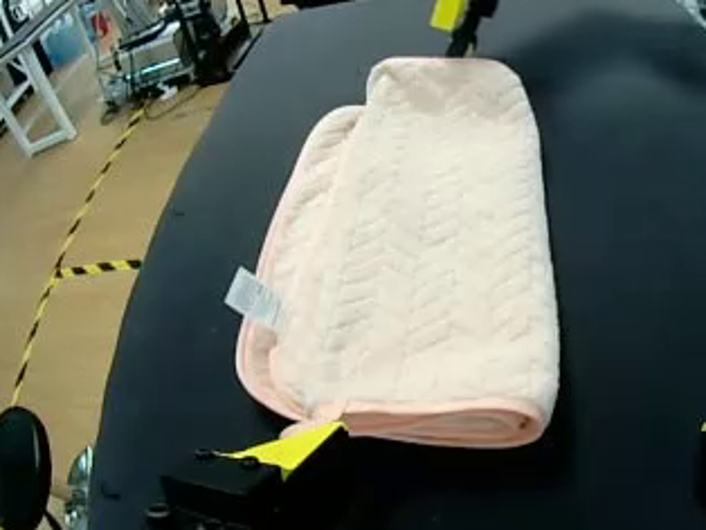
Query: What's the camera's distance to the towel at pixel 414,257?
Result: 329 mm.
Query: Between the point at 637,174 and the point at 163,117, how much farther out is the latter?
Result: 1736 mm.
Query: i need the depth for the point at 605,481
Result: 229 mm.
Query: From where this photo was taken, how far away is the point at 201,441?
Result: 317 mm.
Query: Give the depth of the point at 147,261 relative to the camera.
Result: 443 mm.
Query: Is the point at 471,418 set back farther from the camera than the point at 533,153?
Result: No.
